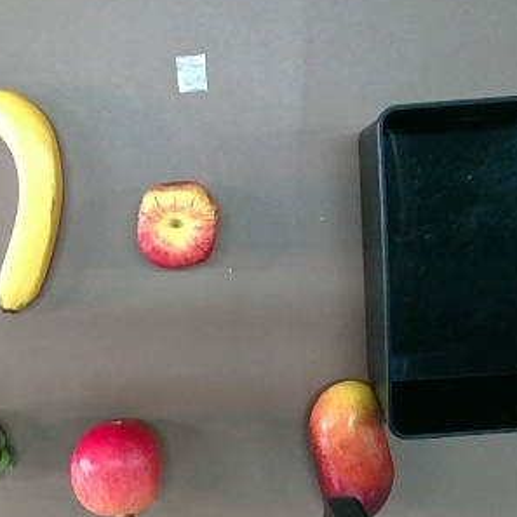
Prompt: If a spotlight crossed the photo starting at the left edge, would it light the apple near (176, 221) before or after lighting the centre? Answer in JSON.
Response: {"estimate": "before"}

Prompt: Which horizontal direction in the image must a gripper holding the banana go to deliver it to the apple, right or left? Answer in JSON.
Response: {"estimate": "right"}

